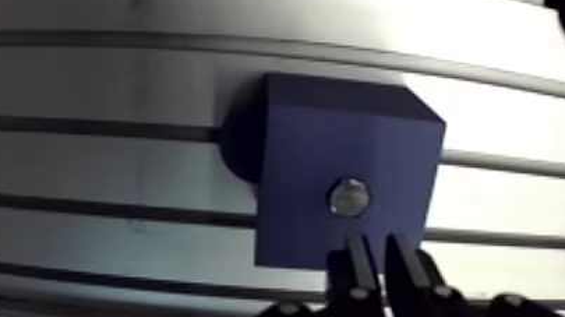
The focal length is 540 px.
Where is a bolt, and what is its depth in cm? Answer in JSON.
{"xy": [348, 194], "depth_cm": 22.4}
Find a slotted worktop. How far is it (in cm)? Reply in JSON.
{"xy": [99, 84], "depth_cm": 27.2}
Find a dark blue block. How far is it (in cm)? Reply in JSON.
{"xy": [302, 166], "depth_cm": 22.0}
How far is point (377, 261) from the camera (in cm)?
23.0
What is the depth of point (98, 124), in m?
0.288
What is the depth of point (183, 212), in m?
0.312
